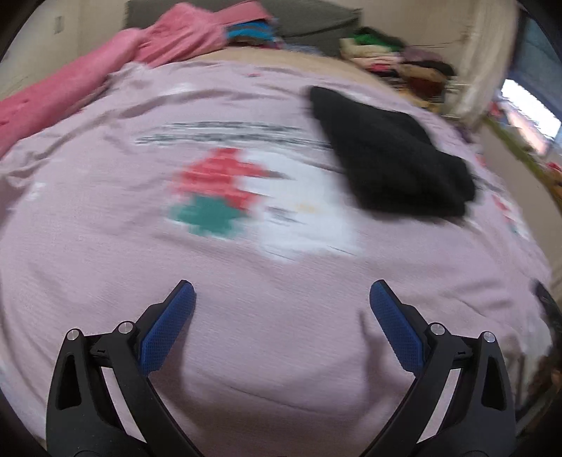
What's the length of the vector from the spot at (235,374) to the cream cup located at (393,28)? This photo doesn't show any cream cup.
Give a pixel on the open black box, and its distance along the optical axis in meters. I'd need a view that shows the open black box, and this one doesn't.
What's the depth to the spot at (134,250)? 0.119 meters
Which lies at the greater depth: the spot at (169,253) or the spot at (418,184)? the spot at (418,184)
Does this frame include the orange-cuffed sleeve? no
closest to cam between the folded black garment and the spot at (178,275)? the spot at (178,275)
